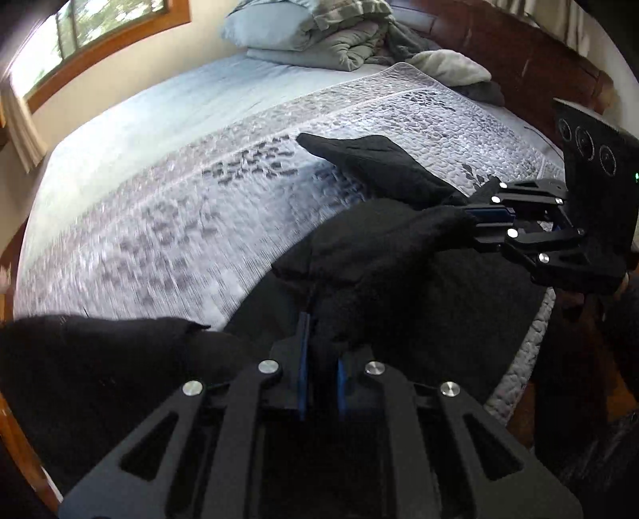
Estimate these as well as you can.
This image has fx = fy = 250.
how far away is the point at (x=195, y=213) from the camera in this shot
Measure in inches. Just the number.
13.2
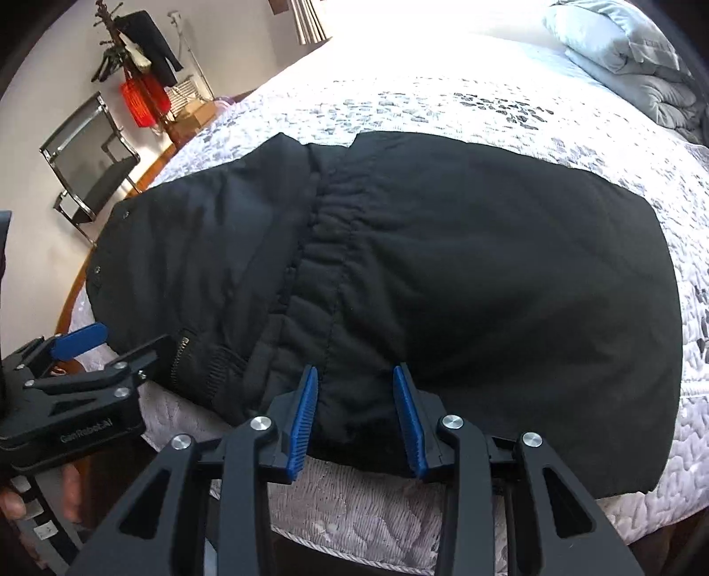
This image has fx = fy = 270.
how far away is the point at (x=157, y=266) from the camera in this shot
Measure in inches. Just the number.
7.8
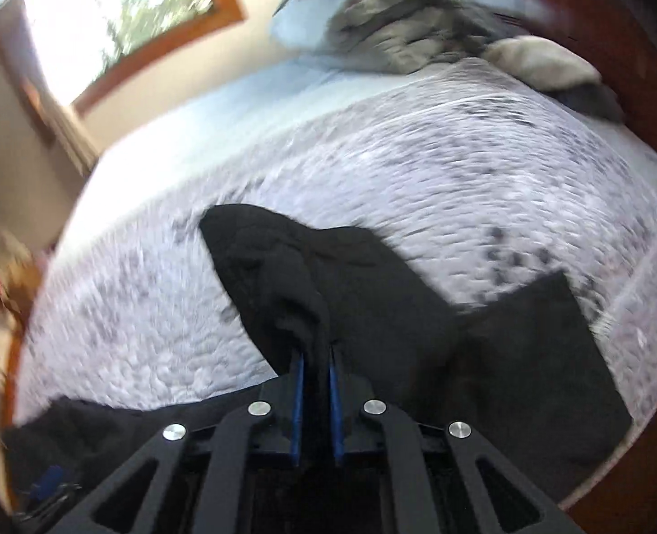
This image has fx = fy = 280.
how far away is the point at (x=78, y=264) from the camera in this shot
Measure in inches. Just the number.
18.2
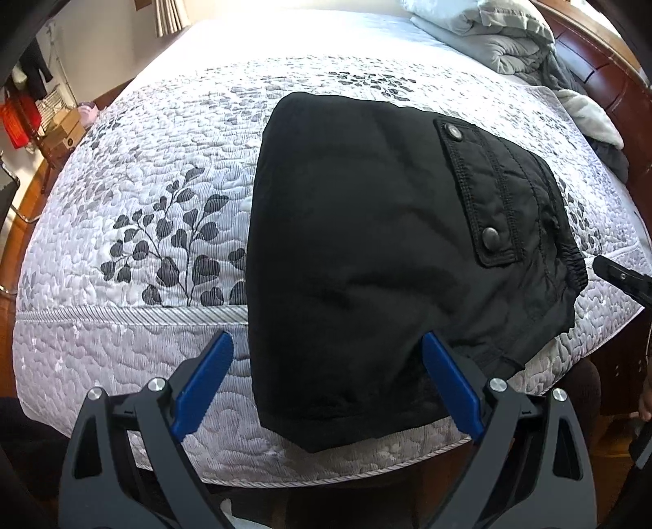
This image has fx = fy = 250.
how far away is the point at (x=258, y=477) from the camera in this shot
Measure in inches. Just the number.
5.5
